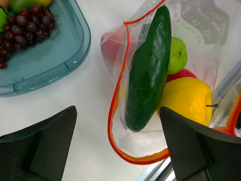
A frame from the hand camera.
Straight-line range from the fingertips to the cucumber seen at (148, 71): 0.06m.
